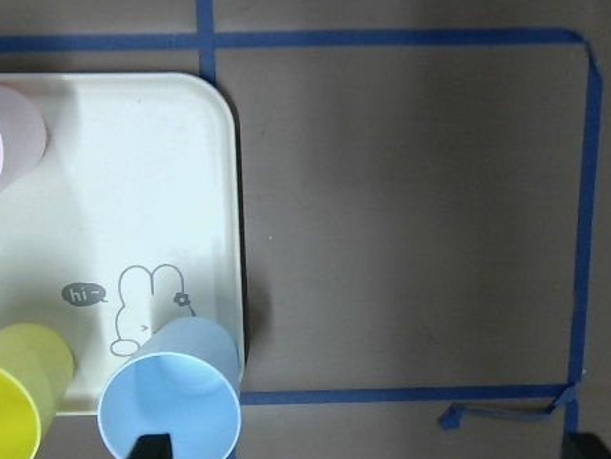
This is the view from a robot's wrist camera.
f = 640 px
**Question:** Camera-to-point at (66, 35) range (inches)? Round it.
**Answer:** Close to 15 inches.

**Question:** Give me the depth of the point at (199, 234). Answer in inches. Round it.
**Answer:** Maybe 16 inches.

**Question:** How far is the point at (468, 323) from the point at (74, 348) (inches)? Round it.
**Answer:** Looks like 10 inches.

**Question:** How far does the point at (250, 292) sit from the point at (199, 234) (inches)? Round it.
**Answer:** Looks like 2 inches.

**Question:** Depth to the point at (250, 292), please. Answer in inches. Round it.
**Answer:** About 17 inches.

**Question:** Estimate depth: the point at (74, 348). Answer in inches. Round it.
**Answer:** The camera is 17 inches from the point at (74, 348).

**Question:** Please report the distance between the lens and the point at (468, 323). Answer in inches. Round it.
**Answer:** Depth: 17 inches.

